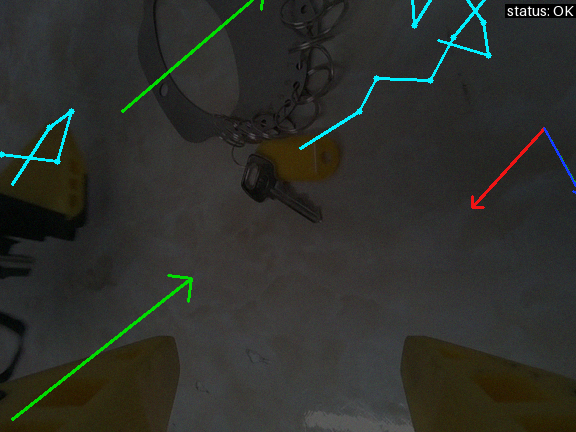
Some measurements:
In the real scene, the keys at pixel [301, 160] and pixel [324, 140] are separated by 1.4 cm, point to point.
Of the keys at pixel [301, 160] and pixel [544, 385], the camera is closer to pixel [544, 385].
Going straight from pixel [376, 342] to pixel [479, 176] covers 8.2 cm.
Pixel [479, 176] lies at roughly 13.5 cm from the camera.
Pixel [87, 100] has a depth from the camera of 29.5 cm.
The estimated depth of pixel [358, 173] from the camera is 16.2 cm.
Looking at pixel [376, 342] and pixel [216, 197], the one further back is pixel [216, 197].
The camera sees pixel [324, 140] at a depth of 16.7 cm.
